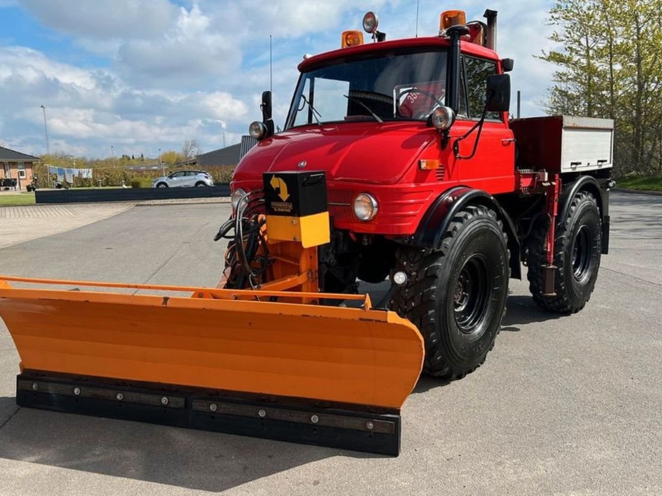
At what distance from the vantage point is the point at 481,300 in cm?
437

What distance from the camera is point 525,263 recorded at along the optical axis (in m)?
5.50

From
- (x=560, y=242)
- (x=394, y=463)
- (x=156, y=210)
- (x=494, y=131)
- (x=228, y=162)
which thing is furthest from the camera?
(x=228, y=162)

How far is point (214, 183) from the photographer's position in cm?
3858

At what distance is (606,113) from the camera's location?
27094mm

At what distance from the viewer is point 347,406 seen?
319cm

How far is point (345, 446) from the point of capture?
3181 millimetres

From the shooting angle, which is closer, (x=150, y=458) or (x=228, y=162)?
(x=150, y=458)

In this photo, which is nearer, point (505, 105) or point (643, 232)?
point (505, 105)

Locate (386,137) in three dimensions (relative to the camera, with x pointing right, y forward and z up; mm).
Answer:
(382, 3811, 756)

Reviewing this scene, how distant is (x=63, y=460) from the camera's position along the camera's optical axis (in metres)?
3.25

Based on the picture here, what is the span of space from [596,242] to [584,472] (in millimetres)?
3814

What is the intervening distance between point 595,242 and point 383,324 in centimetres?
429

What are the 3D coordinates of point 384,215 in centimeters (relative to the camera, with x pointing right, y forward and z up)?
(34, 354, 20)

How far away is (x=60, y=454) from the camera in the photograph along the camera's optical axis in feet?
10.9

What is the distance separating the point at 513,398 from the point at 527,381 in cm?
35

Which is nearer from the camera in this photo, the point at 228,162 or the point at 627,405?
the point at 627,405

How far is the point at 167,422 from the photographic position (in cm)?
348

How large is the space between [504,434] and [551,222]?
2.61m

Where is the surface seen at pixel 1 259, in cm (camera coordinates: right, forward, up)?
(-608, 1055, -20)

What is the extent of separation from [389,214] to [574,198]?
3111 millimetres

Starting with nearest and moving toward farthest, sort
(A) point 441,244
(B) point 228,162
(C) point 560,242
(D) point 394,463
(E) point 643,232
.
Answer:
(D) point 394,463
(A) point 441,244
(C) point 560,242
(E) point 643,232
(B) point 228,162

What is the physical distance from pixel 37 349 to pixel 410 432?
2.47 metres
